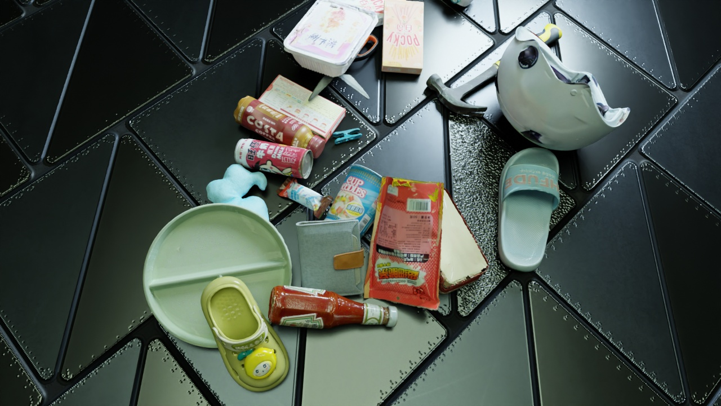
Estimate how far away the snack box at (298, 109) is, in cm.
100.6
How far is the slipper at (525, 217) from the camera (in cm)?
92.0
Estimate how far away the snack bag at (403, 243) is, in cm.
84.0
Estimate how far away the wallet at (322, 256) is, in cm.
84.1
